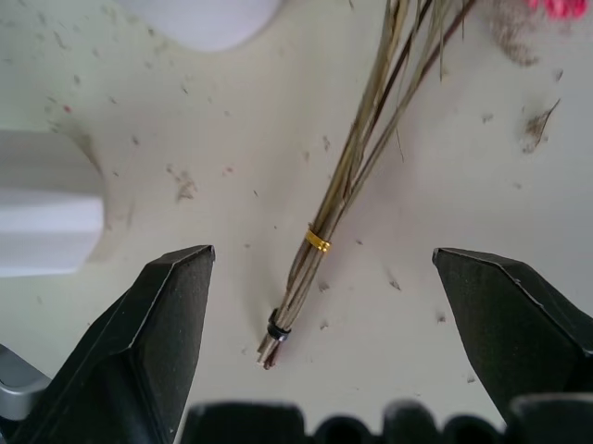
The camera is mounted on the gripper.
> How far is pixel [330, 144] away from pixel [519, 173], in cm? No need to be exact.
I get 8 cm.
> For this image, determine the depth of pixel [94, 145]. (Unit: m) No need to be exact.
About 0.21 m from the camera.
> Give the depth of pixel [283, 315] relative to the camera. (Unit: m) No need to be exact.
0.16 m from the camera.
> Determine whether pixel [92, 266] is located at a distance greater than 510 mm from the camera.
no
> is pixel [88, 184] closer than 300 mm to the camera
yes
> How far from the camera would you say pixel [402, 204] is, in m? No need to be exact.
That's 0.15 m.
